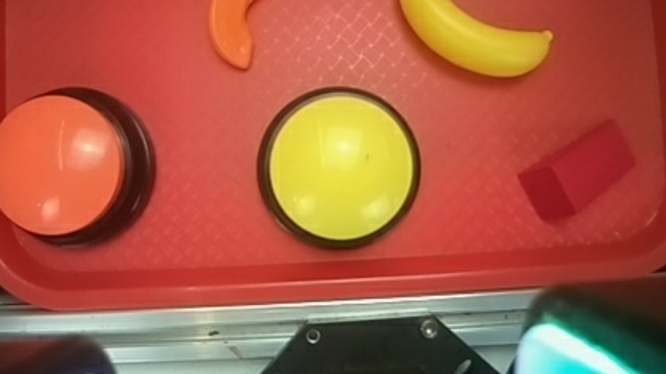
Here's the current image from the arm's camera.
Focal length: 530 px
Not the pixel distance, the real one: how far is the yellow button at (337, 168) from the yellow banana toy at (468, 29)? Reply in plain English. It comes to 11 centimeters.
Planning a pinch grasp on the yellow button at (337, 168): how wide is it? Reply in plain English. Around 8 centimeters across.
What is the distance between the camera and the orange wedge at (241, 10)? Reply in plain English. The depth is 30 centimeters.
Report the depth value at the yellow banana toy at (468, 29). Reply in plain English. Its depth is about 29 centimeters.
